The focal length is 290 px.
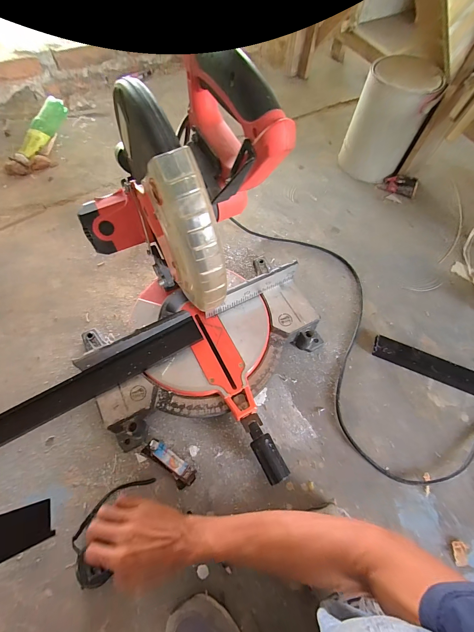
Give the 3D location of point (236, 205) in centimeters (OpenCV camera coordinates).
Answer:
(-0.1, -14.7, 39.0)

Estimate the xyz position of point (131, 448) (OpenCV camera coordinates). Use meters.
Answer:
(-0.189, 0.238, 0.528)

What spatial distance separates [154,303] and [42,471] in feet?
1.151

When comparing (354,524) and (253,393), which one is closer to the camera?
(354,524)

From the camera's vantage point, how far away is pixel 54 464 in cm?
51.8

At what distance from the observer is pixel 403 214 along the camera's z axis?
79.9 centimetres

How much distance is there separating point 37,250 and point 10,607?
2.184ft

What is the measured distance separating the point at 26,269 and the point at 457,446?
3.219ft

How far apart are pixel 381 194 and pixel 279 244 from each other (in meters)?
0.359

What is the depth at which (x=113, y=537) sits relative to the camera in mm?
384

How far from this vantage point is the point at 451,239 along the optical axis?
774 millimetres

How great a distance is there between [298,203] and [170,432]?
66.6 cm

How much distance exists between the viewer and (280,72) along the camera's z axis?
106.0cm

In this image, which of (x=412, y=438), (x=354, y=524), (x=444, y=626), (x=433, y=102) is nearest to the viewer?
(x=444, y=626)

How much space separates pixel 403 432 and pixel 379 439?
0.051 metres

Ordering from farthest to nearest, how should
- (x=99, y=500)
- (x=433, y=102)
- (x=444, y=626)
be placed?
(x=433, y=102)
(x=99, y=500)
(x=444, y=626)

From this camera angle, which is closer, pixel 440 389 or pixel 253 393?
pixel 253 393

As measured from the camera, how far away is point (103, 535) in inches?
15.27

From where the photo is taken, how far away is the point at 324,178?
0.852 metres

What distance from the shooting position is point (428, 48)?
2.293 ft

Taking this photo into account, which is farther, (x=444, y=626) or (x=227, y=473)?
(x=227, y=473)

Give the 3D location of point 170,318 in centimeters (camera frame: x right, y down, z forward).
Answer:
(-11.7, 0.5, 51.5)

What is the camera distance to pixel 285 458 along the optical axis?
53.9cm
